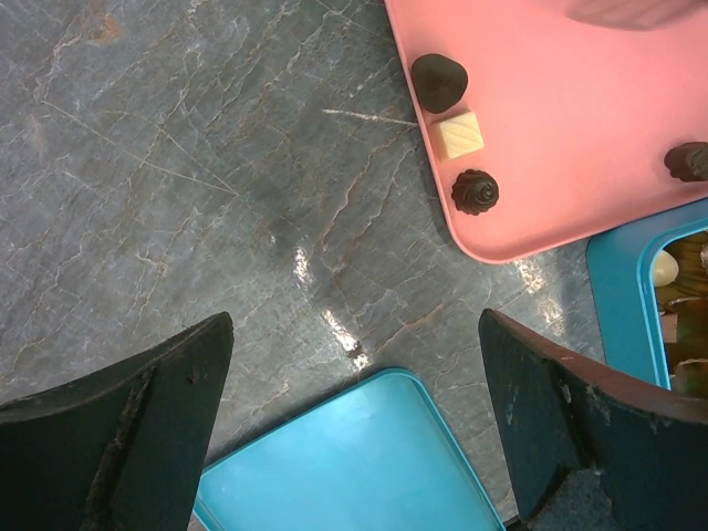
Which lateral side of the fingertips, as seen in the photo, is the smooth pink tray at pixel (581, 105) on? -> Right.
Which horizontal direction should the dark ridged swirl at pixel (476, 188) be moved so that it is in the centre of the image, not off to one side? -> Left.
